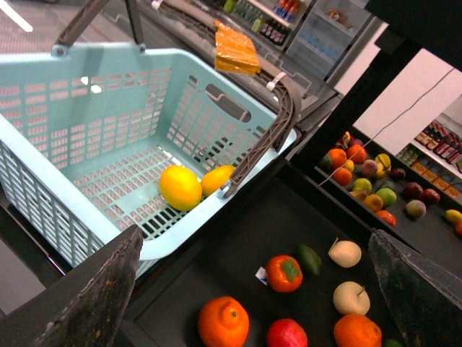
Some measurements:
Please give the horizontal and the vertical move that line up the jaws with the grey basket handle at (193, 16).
left 0.049 m, then up 0.065 m

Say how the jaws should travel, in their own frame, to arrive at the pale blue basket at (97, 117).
left 0.218 m, then down 0.075 m, then forward 0.358 m

